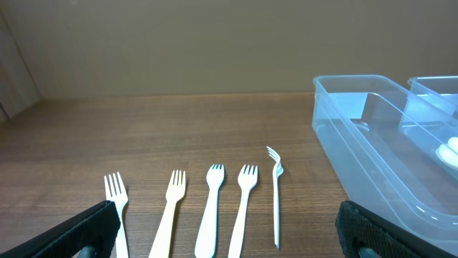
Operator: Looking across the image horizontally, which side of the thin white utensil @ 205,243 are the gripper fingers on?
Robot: Right
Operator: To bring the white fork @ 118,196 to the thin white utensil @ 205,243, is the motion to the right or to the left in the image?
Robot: Right
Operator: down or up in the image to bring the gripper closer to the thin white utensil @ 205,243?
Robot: Down
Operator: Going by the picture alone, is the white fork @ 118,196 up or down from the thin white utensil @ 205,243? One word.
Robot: Up
